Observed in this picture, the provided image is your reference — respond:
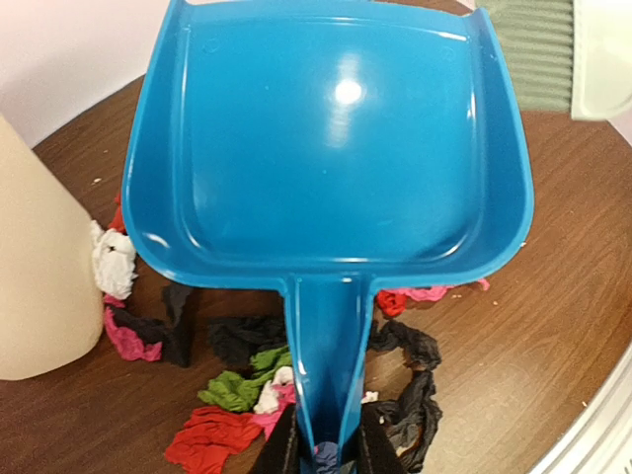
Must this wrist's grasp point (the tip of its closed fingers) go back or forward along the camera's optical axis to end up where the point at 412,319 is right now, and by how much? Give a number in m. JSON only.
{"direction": "forward", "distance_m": 0.190}

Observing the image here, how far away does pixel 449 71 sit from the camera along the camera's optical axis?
107 millimetres

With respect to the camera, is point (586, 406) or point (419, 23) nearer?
point (419, 23)

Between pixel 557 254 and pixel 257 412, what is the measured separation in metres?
0.341

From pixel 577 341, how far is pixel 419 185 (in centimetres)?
30.6

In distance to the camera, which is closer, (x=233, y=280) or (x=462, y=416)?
(x=233, y=280)

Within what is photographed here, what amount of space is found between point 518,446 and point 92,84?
0.729m

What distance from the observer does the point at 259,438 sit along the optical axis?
0.792 ft

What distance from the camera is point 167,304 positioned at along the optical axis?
28.4 centimetres

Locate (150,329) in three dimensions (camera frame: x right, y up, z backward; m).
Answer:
(-0.148, -0.070, -0.251)

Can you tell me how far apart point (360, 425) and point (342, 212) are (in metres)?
0.063

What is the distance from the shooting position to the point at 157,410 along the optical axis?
24.8 centimetres

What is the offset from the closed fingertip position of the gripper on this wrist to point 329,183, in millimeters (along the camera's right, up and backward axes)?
(1, 73, -12)

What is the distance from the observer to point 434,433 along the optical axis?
23.5cm

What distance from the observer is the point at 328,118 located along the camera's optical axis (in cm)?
10.5

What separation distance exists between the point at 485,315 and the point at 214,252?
26.6cm

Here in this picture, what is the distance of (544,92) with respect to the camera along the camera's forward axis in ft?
0.528

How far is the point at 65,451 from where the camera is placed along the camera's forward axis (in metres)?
0.222

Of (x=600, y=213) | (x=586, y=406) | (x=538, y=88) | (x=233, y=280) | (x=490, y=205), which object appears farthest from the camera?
(x=600, y=213)

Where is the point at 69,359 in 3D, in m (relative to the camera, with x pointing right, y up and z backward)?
(-0.248, -0.110, -0.246)

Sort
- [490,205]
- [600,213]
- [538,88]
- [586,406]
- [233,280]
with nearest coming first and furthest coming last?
[233,280] < [490,205] < [538,88] < [586,406] < [600,213]

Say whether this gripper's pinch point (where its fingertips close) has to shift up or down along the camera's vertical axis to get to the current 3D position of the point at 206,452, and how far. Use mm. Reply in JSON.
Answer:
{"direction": "down", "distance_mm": 116}

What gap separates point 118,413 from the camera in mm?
245

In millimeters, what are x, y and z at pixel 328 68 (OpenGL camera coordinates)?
(2, 63, -106)

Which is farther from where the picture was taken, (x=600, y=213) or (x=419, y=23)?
(x=600, y=213)

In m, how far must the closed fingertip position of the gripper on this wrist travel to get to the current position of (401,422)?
0.154

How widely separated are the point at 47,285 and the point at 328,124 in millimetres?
247
